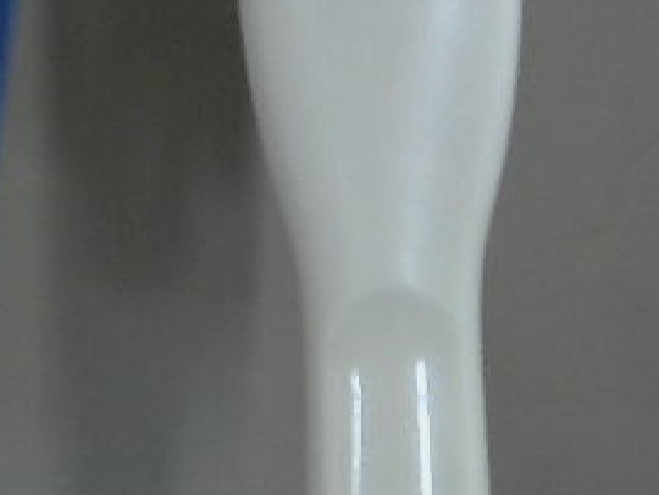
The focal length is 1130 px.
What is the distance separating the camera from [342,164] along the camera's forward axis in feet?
0.453

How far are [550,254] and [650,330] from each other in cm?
4.0

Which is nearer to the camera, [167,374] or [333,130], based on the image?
[333,130]

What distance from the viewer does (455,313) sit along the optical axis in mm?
140

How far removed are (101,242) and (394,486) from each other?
0.578 feet

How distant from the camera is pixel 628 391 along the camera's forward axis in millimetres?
338

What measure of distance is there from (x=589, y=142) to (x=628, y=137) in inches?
0.46

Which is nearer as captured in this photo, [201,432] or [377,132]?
[377,132]

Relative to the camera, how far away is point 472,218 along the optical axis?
0.142 meters

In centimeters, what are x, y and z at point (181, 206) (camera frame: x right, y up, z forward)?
(-3.9, 1.1, 29.6)

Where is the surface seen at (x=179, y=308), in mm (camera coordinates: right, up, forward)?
(-40, -16, 303)

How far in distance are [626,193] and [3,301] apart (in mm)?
174

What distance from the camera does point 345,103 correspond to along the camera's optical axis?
13.8 centimetres

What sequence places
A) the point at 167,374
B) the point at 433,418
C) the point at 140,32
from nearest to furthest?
1. the point at 433,418
2. the point at 140,32
3. the point at 167,374

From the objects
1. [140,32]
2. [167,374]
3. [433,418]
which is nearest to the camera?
[433,418]

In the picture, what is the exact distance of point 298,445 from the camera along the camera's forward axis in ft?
1.047

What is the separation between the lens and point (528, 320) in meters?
0.326

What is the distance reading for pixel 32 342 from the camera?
0.973 ft

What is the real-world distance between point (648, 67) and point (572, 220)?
0.047 m

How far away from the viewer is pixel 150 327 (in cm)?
30.2

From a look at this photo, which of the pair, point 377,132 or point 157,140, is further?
point 157,140

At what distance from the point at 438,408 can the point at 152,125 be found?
172 mm

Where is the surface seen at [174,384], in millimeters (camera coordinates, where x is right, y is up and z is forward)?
(-42, -37, 307)
